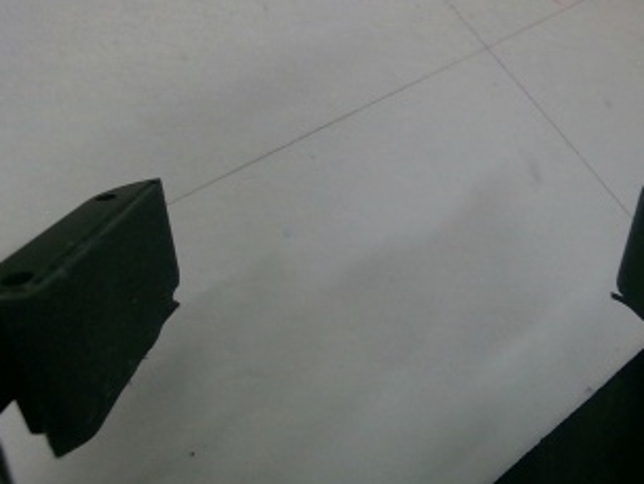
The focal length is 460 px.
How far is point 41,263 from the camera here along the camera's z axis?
0.212 feet

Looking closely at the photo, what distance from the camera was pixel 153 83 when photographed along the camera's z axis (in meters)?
0.145

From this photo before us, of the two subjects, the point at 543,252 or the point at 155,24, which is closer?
the point at 543,252

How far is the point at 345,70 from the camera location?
151 millimetres

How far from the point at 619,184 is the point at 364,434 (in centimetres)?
11.4

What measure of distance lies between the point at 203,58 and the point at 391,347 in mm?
106

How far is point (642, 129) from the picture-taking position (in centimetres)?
15.0

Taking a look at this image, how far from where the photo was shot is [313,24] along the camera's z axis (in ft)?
0.513

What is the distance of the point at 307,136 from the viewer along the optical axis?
141 mm

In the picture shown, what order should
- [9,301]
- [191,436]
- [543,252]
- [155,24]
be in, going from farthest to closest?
[155,24]
[543,252]
[191,436]
[9,301]

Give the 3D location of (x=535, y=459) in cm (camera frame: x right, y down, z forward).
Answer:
(5.5, 5.6, 11.2)

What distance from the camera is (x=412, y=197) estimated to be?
13.6 cm

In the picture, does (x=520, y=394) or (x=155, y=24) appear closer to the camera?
(x=520, y=394)

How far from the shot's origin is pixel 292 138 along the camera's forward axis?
0.141 metres

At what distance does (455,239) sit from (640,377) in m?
0.065

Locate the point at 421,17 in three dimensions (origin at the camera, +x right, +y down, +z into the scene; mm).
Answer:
(36, -80, 161)

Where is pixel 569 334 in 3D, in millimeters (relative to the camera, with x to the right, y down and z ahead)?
(70, 27, 124)

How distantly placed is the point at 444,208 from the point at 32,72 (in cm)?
12.8

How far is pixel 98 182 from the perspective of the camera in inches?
5.22

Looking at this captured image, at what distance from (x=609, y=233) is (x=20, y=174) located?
172 mm

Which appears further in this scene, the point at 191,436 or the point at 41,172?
the point at 41,172

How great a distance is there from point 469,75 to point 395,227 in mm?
64

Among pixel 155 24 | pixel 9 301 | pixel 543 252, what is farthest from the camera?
pixel 155 24
